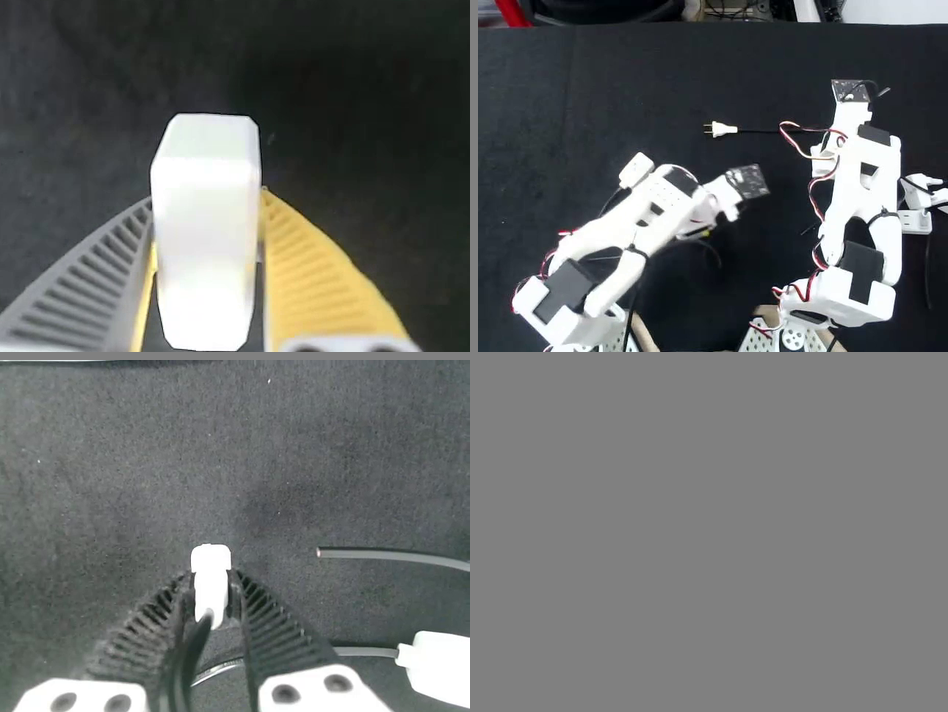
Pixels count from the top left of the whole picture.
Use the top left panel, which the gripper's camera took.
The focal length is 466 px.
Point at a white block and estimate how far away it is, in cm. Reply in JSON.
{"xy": [204, 234], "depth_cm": 10.2}
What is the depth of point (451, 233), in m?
0.14
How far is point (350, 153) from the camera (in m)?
0.13
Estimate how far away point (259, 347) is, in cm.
15.8
